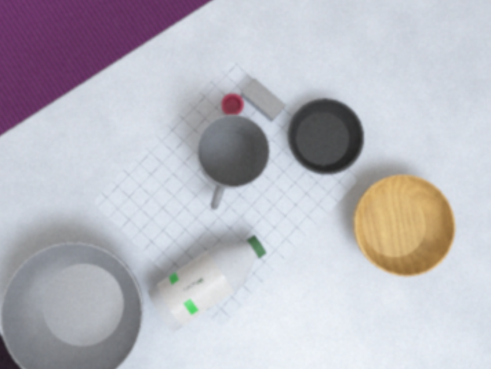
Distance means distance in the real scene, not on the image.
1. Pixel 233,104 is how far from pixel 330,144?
about 5.8 inches
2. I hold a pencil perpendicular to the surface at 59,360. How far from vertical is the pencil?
about 53 deg
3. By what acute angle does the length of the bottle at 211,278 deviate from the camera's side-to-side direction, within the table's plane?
about 34 deg
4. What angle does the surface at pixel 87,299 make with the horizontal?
about 0 deg
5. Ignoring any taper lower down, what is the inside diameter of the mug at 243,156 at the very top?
about 3.4 inches
